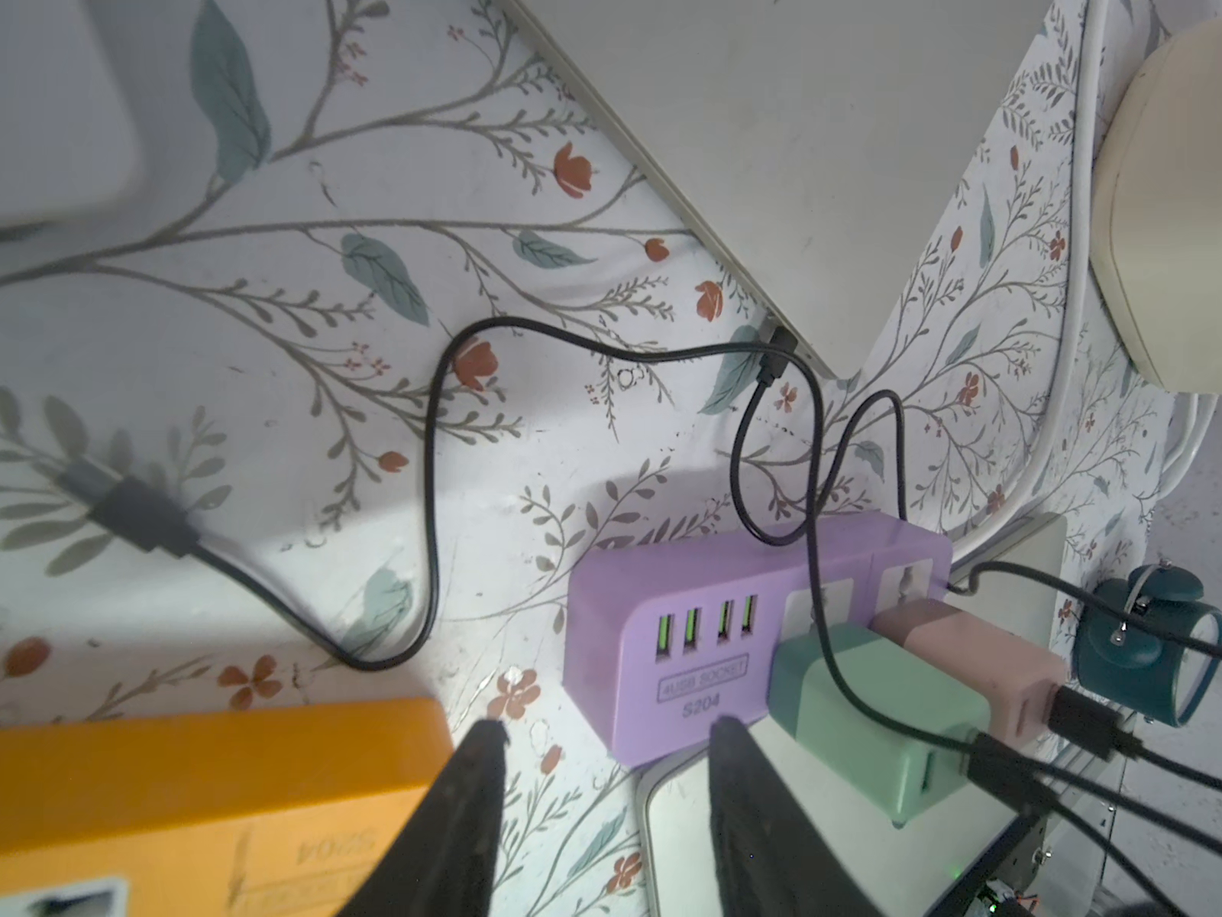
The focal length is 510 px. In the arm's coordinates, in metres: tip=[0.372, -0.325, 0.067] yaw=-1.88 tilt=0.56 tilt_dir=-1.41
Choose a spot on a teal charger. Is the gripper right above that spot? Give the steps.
Teal charger: pixel (901, 772)
Where the gripper would land: (523, 607)
Gap right in the image ≈ 0.083 m
Gap up in the image ≈ -0.039 m
Image right, in the arm's axes = (cos(yaw), sin(yaw)) = (cos(-1.88), sin(-1.88)) = (-0.304, -0.953)
Image up, in the arm's axes = (-sin(yaw), cos(yaw)) = (0.953, -0.304)
Move = gap right · image right + gap up · image up = 0.083 · (-0.304, -0.953) + (-0.039) · (0.953, -0.304) = (-0.062, -0.067) m
New position = tip + move = (0.372, -0.325) + (-0.062, -0.067) = (0.310, -0.392) m
Distance to move = √((-0.062)² + (-0.067)²) = 0.091 m
Lined up (within 0.02 m)? 0.091 ≥ 0.02, so no
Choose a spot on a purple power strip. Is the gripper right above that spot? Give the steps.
Purple power strip: pixel (651, 682)
Where the gripper would land: (523, 607)
Gap right in the image ≈ 0.029 m
Gap up in the image ≈ -0.019 m
Image right, in the arm's axes = (cos(yaw), sin(yaw)) = (cos(-1.88), sin(-1.88)) = (-0.304, -0.953)
Image up, in the arm's axes = (-sin(yaw), cos(yaw)) = (0.953, -0.304)
Move = gap right · image right + gap up · image up = 0.029 · (-0.304, -0.953) + (-0.019) · (0.953, -0.304) = (-0.027, -0.022) m
New position = tip + move = (0.372, -0.325) + (-0.027, -0.022) = (0.345, -0.347) m
Distance to move = √((-0.027)² + (-0.022)²) = 0.035 m
Lined up (within 0.02 m)? 0.035 ≥ 0.02, so no
